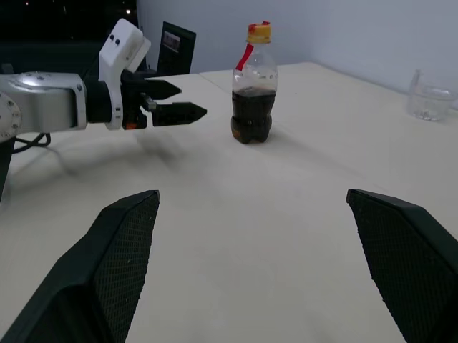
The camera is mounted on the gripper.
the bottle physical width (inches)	2.4
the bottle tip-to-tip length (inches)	6.1
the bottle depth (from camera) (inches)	14.8
